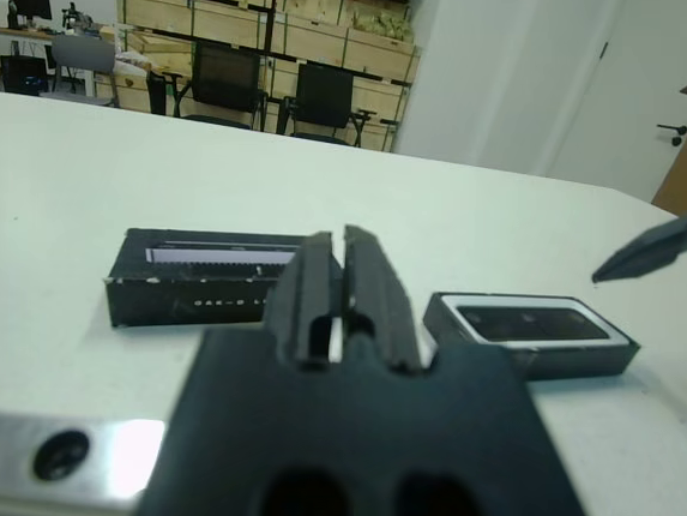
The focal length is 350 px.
Q1. From pixel (209, 256), how far is pixel (91, 354)?
Options: 11.8 cm | 6.4 cm
A1. 6.4 cm

Q2. Give the depth of pixel (504, 64) relative to the camera.
Options: 252.1 cm | 482.1 cm
A2. 252.1 cm

Q3. How do pixel (265, 151) and pixel (226, 115) compare, which is closer to the camera?
Options: pixel (265, 151) | pixel (226, 115)
A3. pixel (265, 151)

Q4. Quick one: depth of pixel (91, 354)?
Options: 3.4 cm | 13.9 cm | 1.7 cm | 6.9 cm
A4. 13.9 cm

Q5. am i right that pixel (209, 256) is further from camera than pixel (414, 173)
Options: No | Yes
A5. No

Q6. Range to pixel (104, 328)?
Options: 9.2 cm | 15.2 cm | 25.4 cm
A6. 15.2 cm

Q7. I want to know how far pixel (414, 173) is from pixel (104, 328).
Options: 110.5 cm | 50.7 cm | 240.9 cm
A7. 50.7 cm

